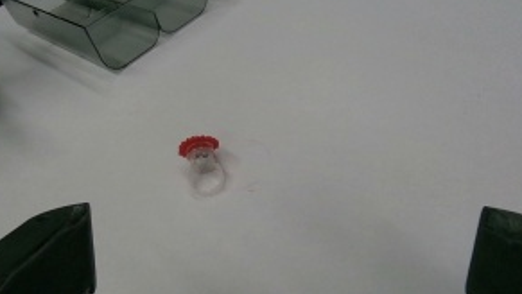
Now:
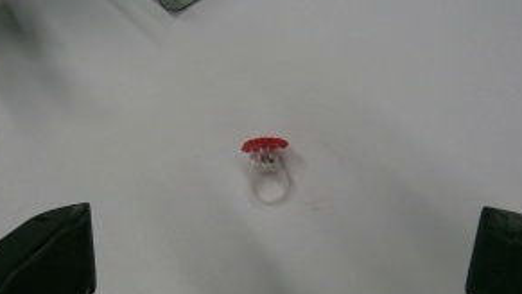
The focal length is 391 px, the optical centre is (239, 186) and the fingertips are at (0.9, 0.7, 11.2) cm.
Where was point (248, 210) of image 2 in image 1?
[190, 203]
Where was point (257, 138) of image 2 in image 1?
[189, 139]
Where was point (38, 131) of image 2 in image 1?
out of view
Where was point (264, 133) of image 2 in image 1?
[196, 135]
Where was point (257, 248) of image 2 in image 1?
[201, 233]
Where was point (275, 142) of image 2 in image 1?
[206, 140]
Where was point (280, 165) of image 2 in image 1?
[214, 161]
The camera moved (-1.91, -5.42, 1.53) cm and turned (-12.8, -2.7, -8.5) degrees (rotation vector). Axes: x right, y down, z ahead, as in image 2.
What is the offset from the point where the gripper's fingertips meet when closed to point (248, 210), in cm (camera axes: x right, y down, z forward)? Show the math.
Match in image 1: (190, 203)
Lens distortion: small
With the camera's turn undone = (190, 203) rotated by (12.8, 2.7, 8.5) degrees = (212, 109)
Parallax in y = 109 - 210 = -101 px
Pixels from centre = 109 - 186 = -77 px
Depth = (focal length * move down - pixels from centre * move ahead) / parallax = (391 * (-5.42) - (-77) * 1.53) / (-101) = (-2119.22 - (-117.81)) / (-101) = -2001.41 / (-101) = 19.8 cm
Right of the camera = (x - centre x) * depth / focal length = (248 - 239) * 19.8 / 391 = 0.5 cm
Down from the camera = (y - centre y) * depth / focal length = (210 - 186) * 19.8 / 391 = 1.2 cm
Offset = (right, down, depth) - fingertips = (0.5, 1.2, 19.8) - (0.9, 0.7, 11.2) = (-0.4, 0.5, 8.6) cm
Is that point where the fingertips would close? no
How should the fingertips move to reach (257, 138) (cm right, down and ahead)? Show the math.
Match in image 1: (189, 139)
Lens distortion: small
With the camera's turn undone = (189, 139) rotated by (12.8, 2.7, 8.5) degrees = (220, 41)
Parallax in y = 41 - 138 = -97 px
Pixels from centre = 41 - 186 = -145 px
Depth = (focal length * move down - pixels from centre * move ahead) / parallax = (391 * (-5.42) - (-145) * 1.53) / (-97) = (-2119.22 - (-221.85)) / (-97) = -1897.37 / (-97) = 19.6 cm
Right of the camera = (x - centre x) * depth / focal length = (257 - 239) * 19.6 / 391 = 0.9 cm
Down from the camera = (y - centre y) * depth / focal length = (138 - 186) * 19.6 / 391 = -2.4 cm
Offset = (right, down, depth) - fingertips = (0.9, -2.4, 19.6) - (0.9, 0.7, 11.2) = (0.0, -3.1, 8.4) cm
Is that point where the fingertips would close? no
